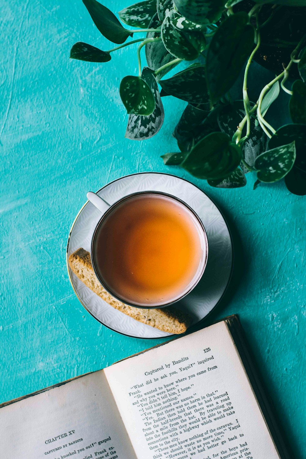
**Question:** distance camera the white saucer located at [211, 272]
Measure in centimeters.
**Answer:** 47.2

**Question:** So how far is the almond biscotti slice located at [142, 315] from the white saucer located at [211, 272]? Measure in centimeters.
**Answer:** 7.4

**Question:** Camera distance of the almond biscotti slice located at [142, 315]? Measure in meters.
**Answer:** 0.469

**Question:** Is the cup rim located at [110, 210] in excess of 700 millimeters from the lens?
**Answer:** no

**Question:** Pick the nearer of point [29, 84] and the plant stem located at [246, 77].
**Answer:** plant stem located at [246, 77]

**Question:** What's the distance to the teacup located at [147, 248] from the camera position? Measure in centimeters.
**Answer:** 46.5

